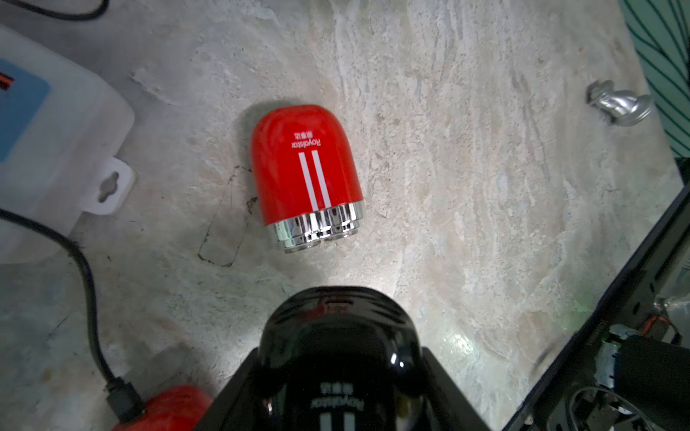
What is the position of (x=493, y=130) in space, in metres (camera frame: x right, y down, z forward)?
(0.132, -0.072, 0.208)

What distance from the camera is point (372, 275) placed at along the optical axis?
16.6 cm

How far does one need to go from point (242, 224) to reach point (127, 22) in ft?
0.386

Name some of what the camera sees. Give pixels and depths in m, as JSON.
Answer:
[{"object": "black shaver", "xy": [336, 328], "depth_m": 0.073}, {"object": "black plug", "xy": [121, 401], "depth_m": 0.107}]

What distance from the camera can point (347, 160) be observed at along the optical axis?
5.23 inches

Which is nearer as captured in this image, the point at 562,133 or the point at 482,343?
the point at 482,343

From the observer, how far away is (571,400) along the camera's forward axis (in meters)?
0.204

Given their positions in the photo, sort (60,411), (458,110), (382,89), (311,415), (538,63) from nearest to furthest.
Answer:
(311,415), (60,411), (382,89), (458,110), (538,63)

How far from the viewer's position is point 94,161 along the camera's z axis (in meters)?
0.106

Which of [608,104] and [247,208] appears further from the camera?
[608,104]

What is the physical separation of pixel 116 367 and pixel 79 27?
16.4 centimetres

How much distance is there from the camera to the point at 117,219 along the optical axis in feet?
0.405

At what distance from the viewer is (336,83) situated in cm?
16.5

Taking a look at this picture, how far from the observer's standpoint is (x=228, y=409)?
0.064 m

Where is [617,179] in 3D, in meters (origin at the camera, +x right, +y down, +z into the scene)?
(0.297, -0.041, 0.258)

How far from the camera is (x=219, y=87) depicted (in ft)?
0.468

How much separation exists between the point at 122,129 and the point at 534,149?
304 millimetres

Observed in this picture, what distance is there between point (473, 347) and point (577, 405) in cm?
11.1
